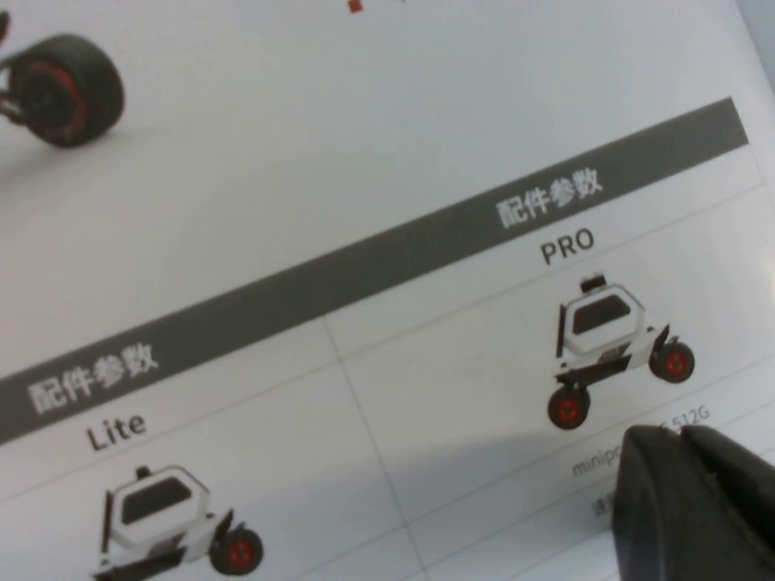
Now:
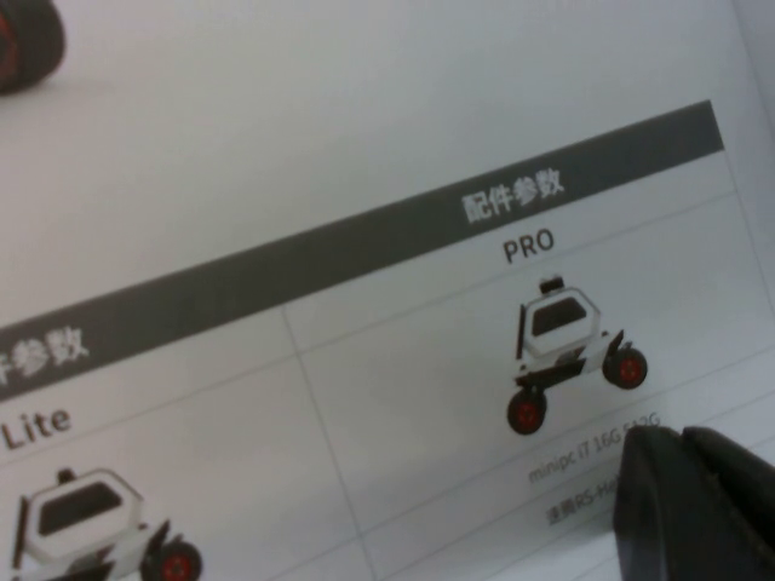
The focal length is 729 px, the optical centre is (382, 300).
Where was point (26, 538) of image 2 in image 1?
[111, 526]
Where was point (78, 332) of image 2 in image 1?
[148, 347]
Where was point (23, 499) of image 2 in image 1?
[108, 493]
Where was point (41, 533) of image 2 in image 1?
[124, 522]
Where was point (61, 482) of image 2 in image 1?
[139, 478]
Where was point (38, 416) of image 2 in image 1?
[117, 422]
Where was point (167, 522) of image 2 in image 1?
[231, 511]
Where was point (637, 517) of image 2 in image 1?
on the gripper
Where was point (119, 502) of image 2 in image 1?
[189, 495]
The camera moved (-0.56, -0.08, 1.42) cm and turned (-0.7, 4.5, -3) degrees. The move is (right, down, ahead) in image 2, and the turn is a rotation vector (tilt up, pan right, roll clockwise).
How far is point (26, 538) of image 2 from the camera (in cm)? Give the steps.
Same point in image 1: (111, 526)
Lens distortion: small
Corrected for the turn = (111, 526) rotated by (0.7, -4.5, 3) degrees = (33, 507)
Shift in y = 507 - 538 = -31 px
Pixels from centre = 507 - 300 = 207 px
Depth = (focal length × move down - pixels from centre × move ahead) / shift = (729 × (-0.08) - 207 × 1.42) / (-31) = (-58.32 - 293.94) / (-31) = -352.26 / (-31) = 11.4 cm
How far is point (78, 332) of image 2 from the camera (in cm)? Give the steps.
Same point in image 1: (148, 347)
Lens distortion: small
Corrected for the turn = (148, 347) rotated by (0.7, -4.5, 3) degrees = (81, 325)
Shift in y = 325 - 332 = -7 px, too small to triangulate
Depth by eye ≈ 10.7 cm
